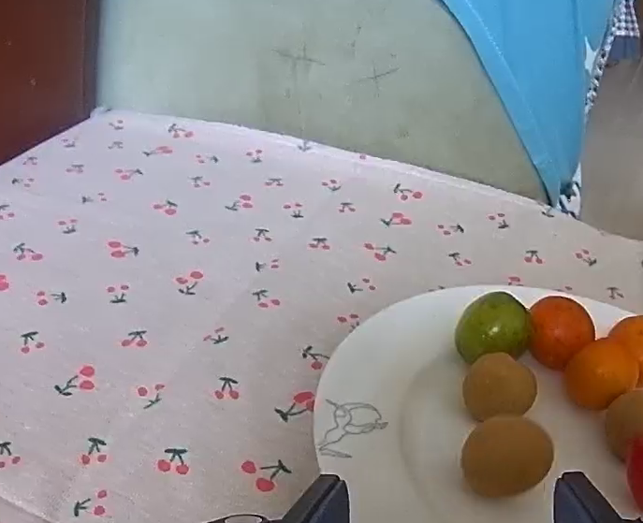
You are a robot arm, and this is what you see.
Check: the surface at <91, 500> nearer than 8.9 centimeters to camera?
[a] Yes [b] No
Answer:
[b] No
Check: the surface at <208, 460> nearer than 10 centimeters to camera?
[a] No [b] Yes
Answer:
[a] No
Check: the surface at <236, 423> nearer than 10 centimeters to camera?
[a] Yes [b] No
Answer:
[b] No
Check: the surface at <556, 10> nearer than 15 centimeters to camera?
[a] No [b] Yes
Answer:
[a] No
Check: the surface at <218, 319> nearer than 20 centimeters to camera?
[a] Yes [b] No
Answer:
[b] No
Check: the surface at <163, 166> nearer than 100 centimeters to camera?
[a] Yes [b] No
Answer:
[a] Yes
